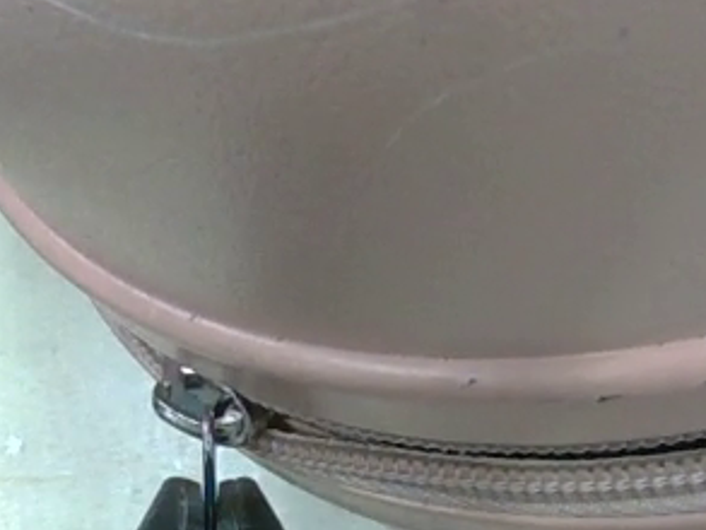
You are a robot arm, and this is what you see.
Does the surface at x=704, y=234 lie farther from the camera than the surface at x=348, y=362? Answer yes or no.
Answer:
no
Length of the straight line joining the surface at x=581, y=218 and the surface at x=485, y=3? Round it. Spell it out.
Answer:
two centimetres
Between the surface at x=601, y=283 and the surface at x=485, y=3, which is at greater depth?
Answer:
the surface at x=601, y=283
What's the depth to the surface at x=589, y=331? Round it. Spell it out.
Answer:
ten centimetres
Is the surface at x=581, y=218 more distant from the camera than 4.6 centimetres? Answer yes or no.
Answer:
yes
Report the point-to-point distance between the surface at x=348, y=362 and the surface at x=259, y=18. Round it. Spell it out.
Answer:
four centimetres
How far away from the viewer does the surface at x=259, y=18 sit? Round it. Spell it out.
Answer:
eight centimetres
